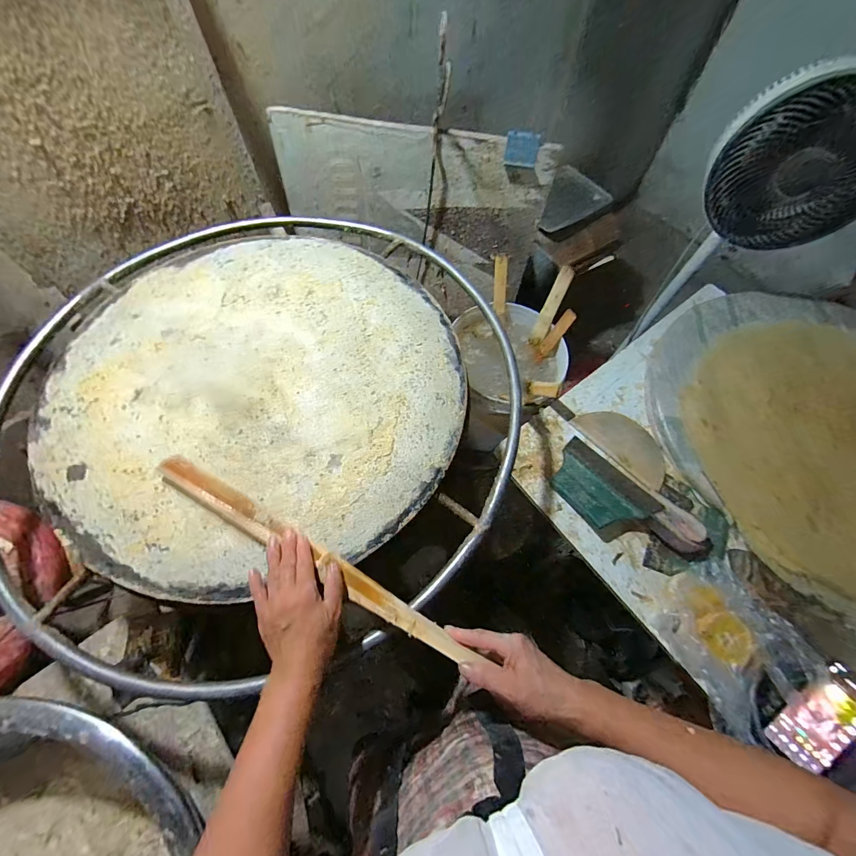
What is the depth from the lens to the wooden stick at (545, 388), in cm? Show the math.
Edge pixels: (526, 388), (559, 391)
Actual size parallel to the image plane ≈ 7.4 cm
Size in pixels = sqrt((559 - 526)^2 + (391 - 388)^2) = 33 px
Focal length ≈ 370 px
Depth = focal length * actual size / size in pixels = 370 * 7.4 / 33 = 83.0 cm
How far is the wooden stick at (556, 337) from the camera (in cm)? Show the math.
Edge pixels: (574, 313), (538, 357)
Actual size parallel to the image plane ≈ 13.7 cm
Size in pixels = sqrt((574 - 538)^2 + (357 - 313)^2) = 57 px
Depth = focal length * actual size / size in pixels = 370 * 13.7 / 57 = 88.9 cm
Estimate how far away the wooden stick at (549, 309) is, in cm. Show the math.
Edge pixels: (569, 265), (533, 344)
Actual size parallel to the image plane ≈ 20.4 cm
Size in pixels = sqrt((569 - 533)^2 + (344 - 265)^2) = 87 px
Depth = focal length * actual size / size in pixels = 370 * 20.4 / 87 = 86.8 cm
